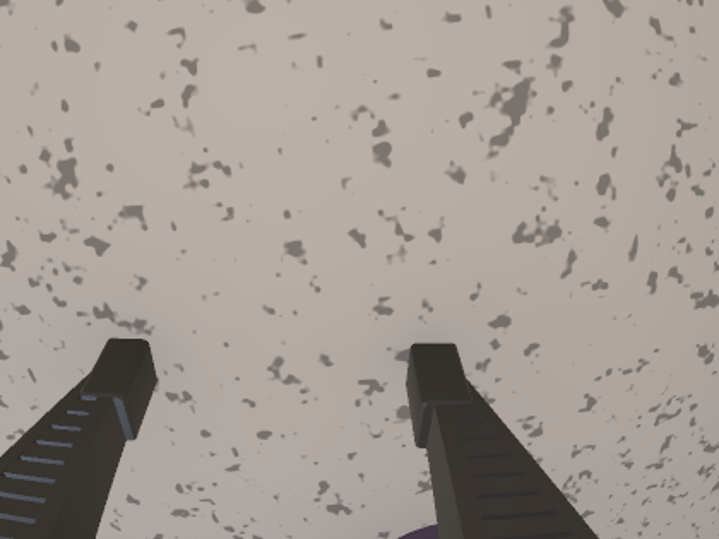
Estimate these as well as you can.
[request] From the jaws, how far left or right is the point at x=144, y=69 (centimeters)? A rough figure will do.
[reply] 2 cm left
